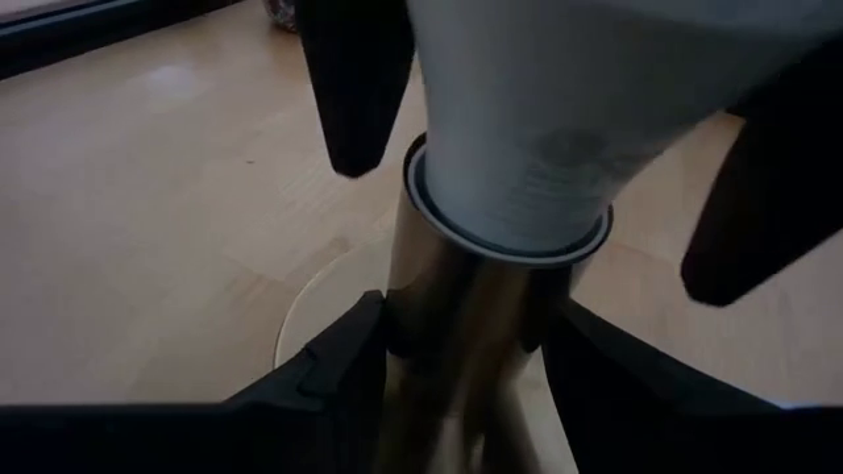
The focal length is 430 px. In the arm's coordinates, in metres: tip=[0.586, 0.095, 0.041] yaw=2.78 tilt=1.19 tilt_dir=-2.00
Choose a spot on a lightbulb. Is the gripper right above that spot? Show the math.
Lightbulb: pixel (553, 119)
Going straight down, the gripper lands at: (446, 364)
Offset right in the image ≈ -0.006 m (measured parallel to the ground, though from here the point appears right of the landing spot)
Offset up in the image ≈ -0.023 m (measured parallel to the ground, though from here the point appears above the landing spot)
Image right, in the arm's axes = (cos(yaw), sin(yaw)) = (cos(2.78), sin(2.78)) = (-0.935, 0.354)
Image up, in the arm's axes = (-sin(yaw), cos(yaw)) = (-0.354, -0.935)
Move = offset right · image right + offset up · image up = -0.006 · (-0.935, 0.354) + (-0.023) · (-0.354, -0.935) = (0.014, 0.019) m
New position = tip + move = (0.586, 0.095) + (0.014, 0.019) = (0.600, 0.114) m
Length of the move = √(0.014² + 0.019²) = 0.024 m
Lined up (within 0.02 m)? 0.024 ≥ 0.02, so no
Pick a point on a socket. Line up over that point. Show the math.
Socket: pixel (455, 316)
Going straight down, the gripper lands at: (446, 364)
Offset right in the image ≈ -0.008 m (measured parallel to the ground, though from here the point appears right of the landing spot)
Offset up in the image ≈ -0.020 m (measured parallel to the ground, though from here the point appears above the landing spot)
Image right, in the arm's axes = (cos(yaw), sin(yaw)) = (cos(2.78), sin(2.78)) = (-0.935, 0.354)
Image up, in the arm's axes = (-sin(yaw), cos(yaw)) = (-0.354, -0.935)
Move = offset right · image right + offset up · image up = -0.008 · (-0.935, 0.354) + (-0.020) · (-0.354, -0.935) = (0.015, 0.016) m
New position = tip + move = (0.586, 0.095) + (0.015, 0.016) = (0.601, 0.111) m
Length of the move = √(0.015² + 0.016²) = 0.022 m
Lined up already (within 0.02 m)? 0.022 ≥ 0.02, so no
